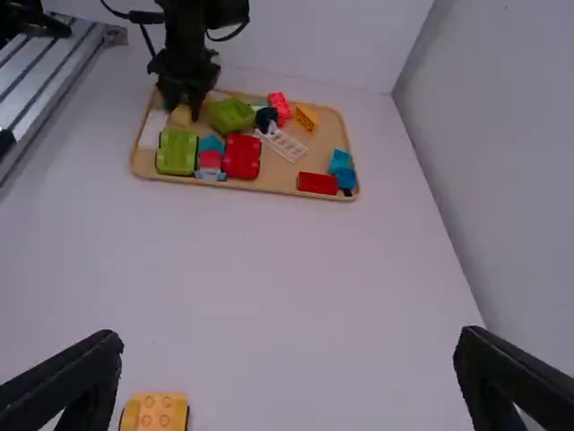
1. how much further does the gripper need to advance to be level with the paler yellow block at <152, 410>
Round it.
0.14 meters in the pointing direction.
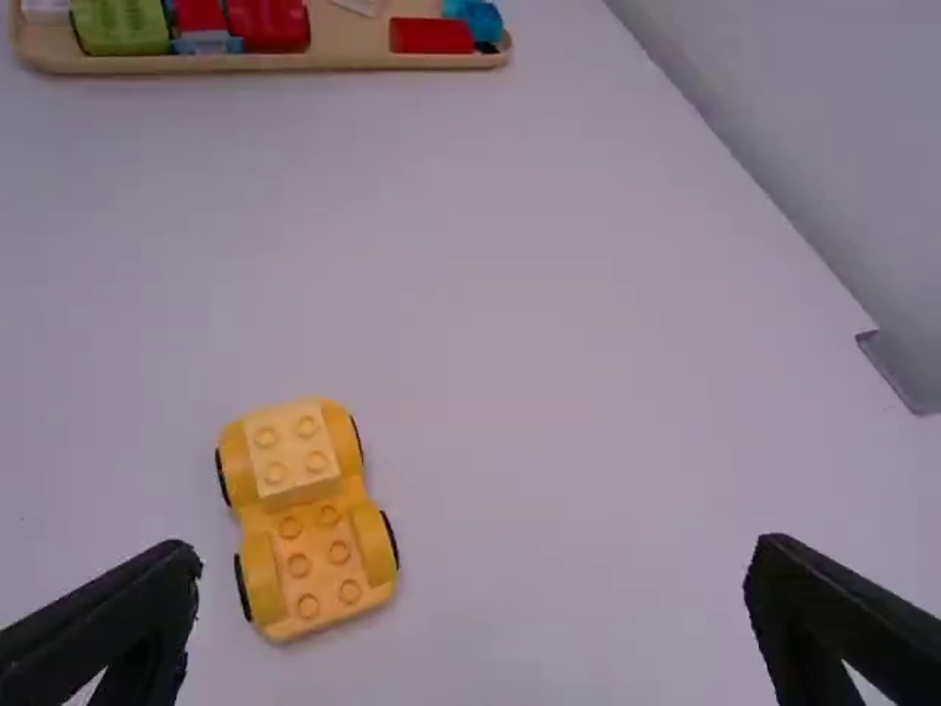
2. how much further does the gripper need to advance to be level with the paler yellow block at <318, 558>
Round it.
0.10 meters in the pointing direction.
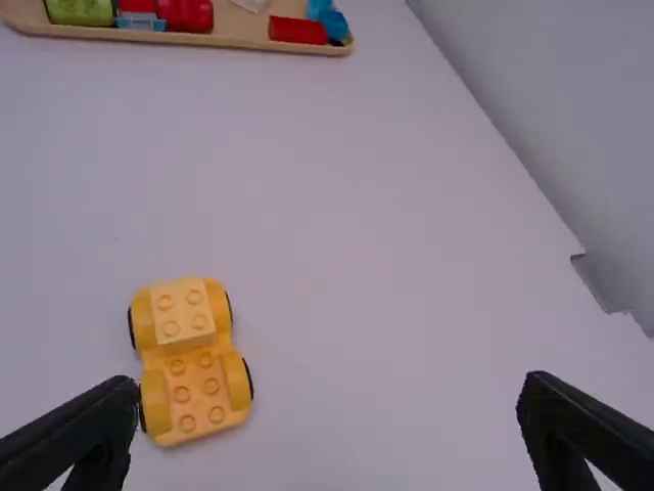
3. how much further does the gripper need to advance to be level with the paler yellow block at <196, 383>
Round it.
0.10 meters in the pointing direction.
